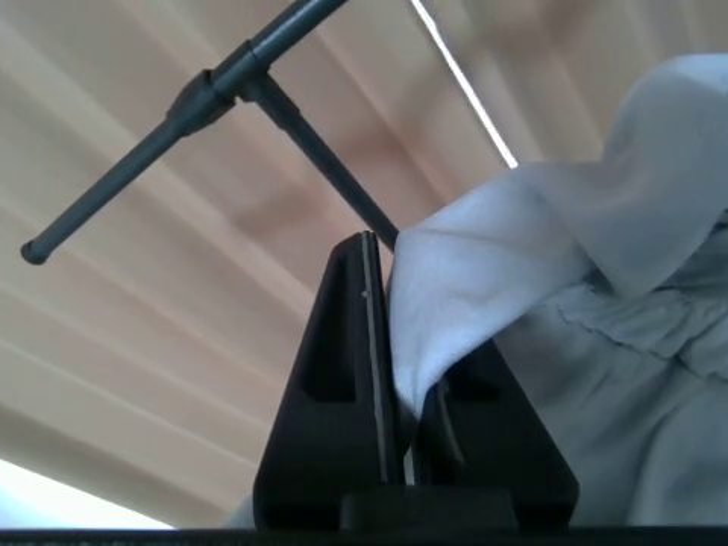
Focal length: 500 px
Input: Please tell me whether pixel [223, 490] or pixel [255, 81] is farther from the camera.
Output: Pixel [223, 490].
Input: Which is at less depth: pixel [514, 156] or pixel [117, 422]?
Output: Pixel [514, 156].
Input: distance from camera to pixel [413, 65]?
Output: About 0.616 meters.
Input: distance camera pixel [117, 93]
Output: About 0.619 meters.
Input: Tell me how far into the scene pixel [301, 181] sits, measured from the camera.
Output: About 0.742 meters.
